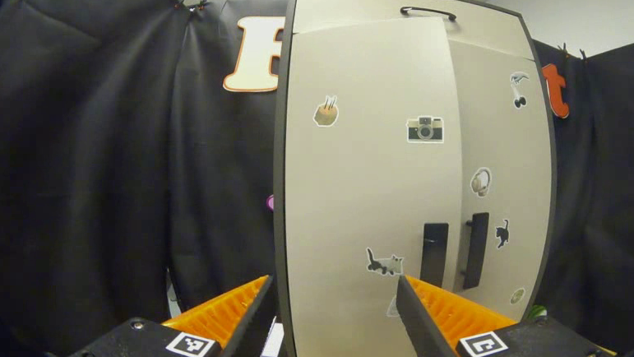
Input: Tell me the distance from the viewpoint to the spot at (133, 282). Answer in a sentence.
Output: Its depth is about 50.6 cm.
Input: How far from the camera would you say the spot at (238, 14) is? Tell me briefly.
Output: Approximately 69.4 cm.
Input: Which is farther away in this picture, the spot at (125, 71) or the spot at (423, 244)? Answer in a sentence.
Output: The spot at (125, 71) is further away.
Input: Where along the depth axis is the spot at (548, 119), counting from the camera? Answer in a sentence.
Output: That's 36.0 cm.
